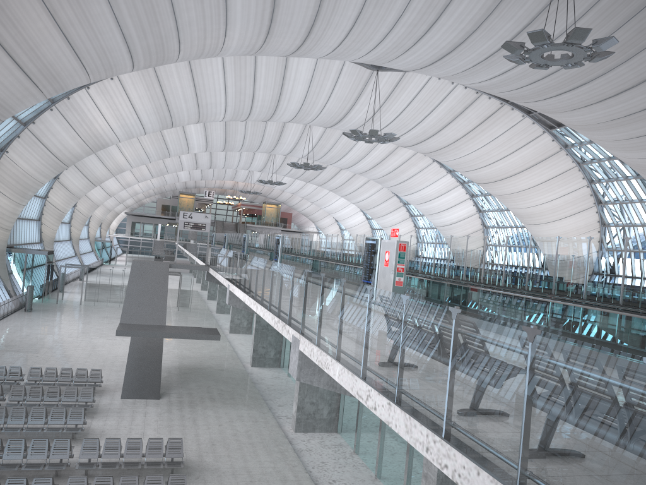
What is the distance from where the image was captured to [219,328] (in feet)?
132

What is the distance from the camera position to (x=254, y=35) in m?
25.9

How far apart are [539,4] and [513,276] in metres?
16.3

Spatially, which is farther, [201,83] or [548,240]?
[201,83]

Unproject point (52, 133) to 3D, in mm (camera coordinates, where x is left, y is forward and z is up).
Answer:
(18060, 37289, 7253)

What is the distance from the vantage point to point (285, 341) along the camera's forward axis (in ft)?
95.8

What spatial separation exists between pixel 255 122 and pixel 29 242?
2429 centimetres

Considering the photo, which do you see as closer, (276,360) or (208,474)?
(208,474)

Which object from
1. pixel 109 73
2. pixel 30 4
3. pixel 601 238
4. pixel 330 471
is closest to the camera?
pixel 601 238

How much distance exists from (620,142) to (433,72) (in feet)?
42.0

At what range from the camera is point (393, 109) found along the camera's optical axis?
43641 millimetres

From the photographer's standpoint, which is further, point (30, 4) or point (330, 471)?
point (30, 4)

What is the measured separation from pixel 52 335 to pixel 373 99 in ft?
89.5

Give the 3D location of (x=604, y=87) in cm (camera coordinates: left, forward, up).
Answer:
(-1488, 2963, 820)

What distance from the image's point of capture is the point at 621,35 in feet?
85.4

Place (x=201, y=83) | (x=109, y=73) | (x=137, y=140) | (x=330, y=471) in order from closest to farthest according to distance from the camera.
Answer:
(x=330, y=471) < (x=109, y=73) < (x=201, y=83) < (x=137, y=140)

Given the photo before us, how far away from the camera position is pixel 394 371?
18.1 feet

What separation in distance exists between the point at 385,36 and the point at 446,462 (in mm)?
25527

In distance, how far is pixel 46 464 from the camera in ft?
46.2

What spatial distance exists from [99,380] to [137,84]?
22261mm

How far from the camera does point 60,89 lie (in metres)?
25.1

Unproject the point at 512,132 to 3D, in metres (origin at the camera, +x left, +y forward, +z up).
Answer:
(-15.13, 44.64, 8.73)

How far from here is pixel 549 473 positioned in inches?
130
